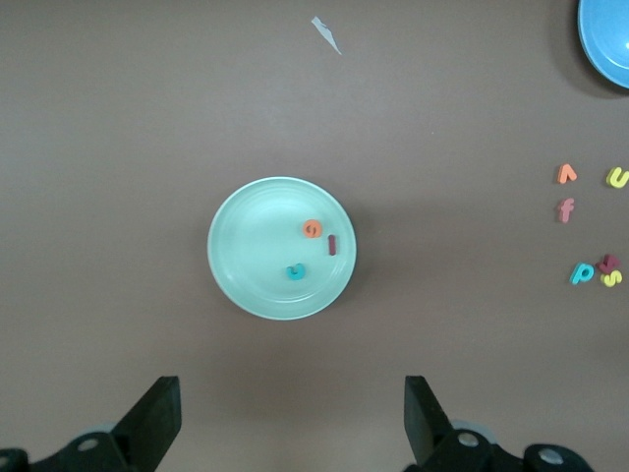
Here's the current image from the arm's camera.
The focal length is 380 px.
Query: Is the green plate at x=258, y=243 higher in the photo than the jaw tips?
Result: Yes.
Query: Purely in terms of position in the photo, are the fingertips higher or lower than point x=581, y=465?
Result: The fingertips are higher in the photo.
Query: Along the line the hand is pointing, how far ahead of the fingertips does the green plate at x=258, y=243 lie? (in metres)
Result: Something like 0.364 m.
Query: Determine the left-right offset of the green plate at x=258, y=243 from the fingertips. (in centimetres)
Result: For the green plate at x=258, y=243: 7.1 cm to the left.
